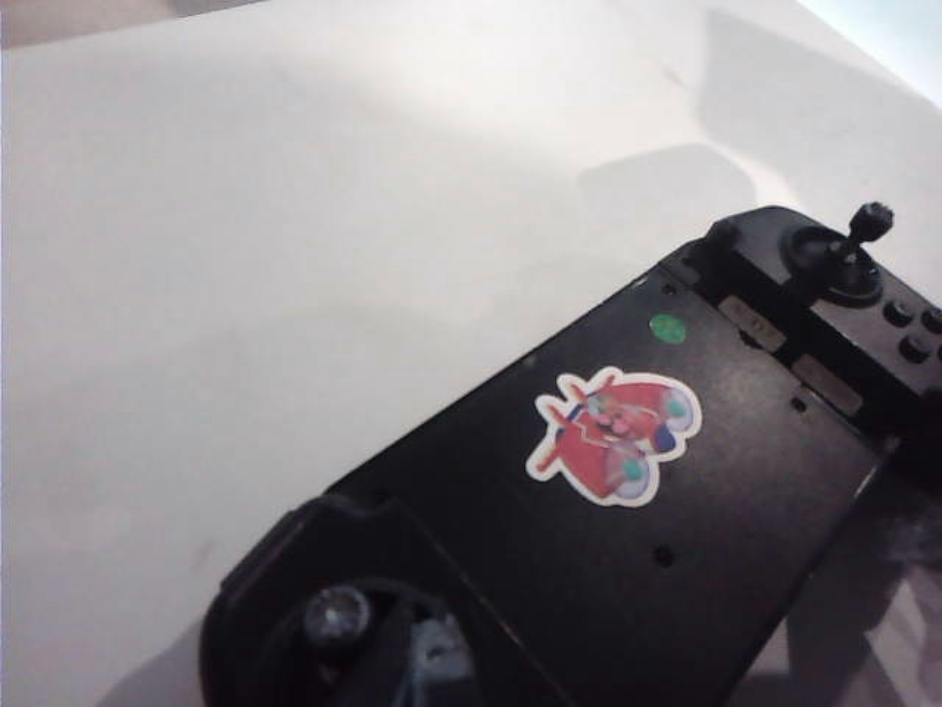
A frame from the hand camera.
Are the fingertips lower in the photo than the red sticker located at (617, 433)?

Yes

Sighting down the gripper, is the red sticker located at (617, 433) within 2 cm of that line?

No

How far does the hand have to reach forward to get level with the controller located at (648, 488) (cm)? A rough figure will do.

5 cm

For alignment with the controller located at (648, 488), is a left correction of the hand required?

No

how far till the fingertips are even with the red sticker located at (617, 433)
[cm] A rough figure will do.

6 cm

